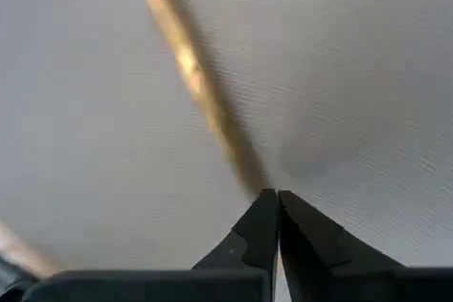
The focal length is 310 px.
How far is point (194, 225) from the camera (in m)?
0.157
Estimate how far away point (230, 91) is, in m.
0.120
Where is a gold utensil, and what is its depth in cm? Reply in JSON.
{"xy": [196, 83], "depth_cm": 12.3}
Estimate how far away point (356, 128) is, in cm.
10.7
